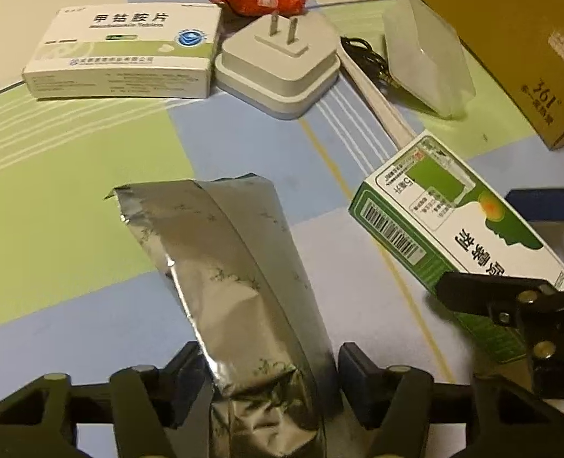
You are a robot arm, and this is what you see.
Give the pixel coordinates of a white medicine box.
(124, 54)
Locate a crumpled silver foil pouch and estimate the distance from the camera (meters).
(237, 276), 0.119 meters
